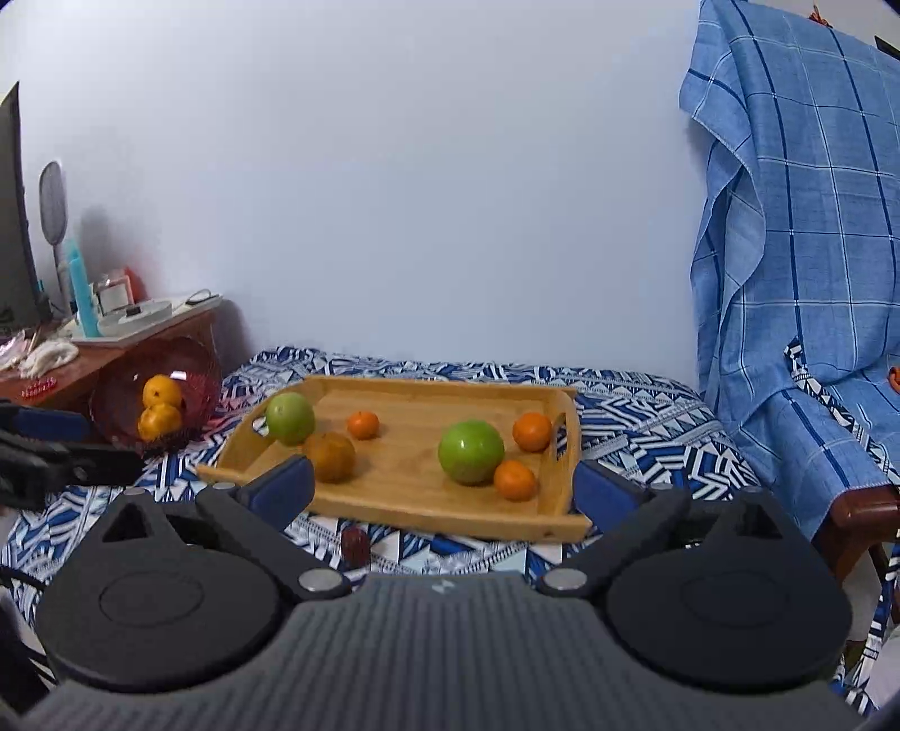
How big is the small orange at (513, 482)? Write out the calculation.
Real size ≈ 3.3 cm
Opposite edges: (501, 495), (528, 468)
Apparent size = √((528 - 501)² + (495 - 468)²) = 38 px
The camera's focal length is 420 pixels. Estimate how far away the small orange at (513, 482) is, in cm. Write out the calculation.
Distance from the camera = focal length × real size / apparent size = 420 × 3.3 / 38 = 36.5 cm
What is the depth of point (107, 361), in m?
0.51
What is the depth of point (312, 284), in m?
0.79
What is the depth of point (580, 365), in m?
0.73
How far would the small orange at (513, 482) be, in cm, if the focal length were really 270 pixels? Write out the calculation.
Distance from the camera = focal length × real size / apparent size = 270 × 3.3 / 38 = 23.4 cm
